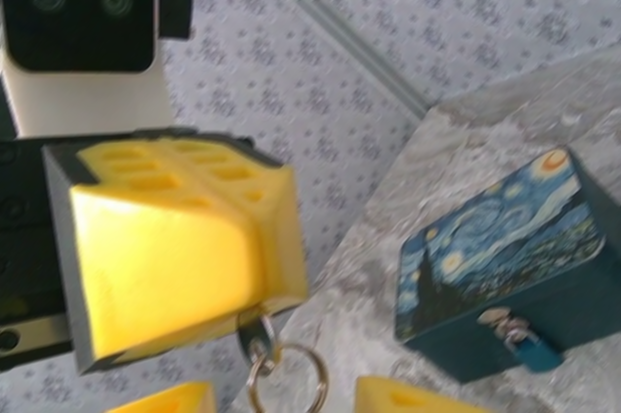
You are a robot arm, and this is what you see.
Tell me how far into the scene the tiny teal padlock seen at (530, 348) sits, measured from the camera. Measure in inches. 13.5
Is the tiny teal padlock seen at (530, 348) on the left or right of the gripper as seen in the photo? right
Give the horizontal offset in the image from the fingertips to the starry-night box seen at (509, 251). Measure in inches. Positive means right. 6.5
